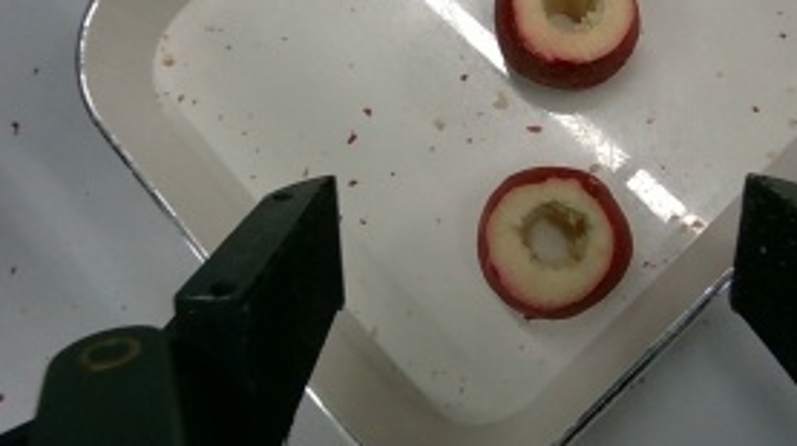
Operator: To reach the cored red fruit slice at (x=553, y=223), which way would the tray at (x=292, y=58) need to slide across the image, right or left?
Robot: Right.
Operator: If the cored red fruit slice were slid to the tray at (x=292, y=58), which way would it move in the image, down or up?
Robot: Up.
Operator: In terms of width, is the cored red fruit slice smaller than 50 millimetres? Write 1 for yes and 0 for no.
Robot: 1
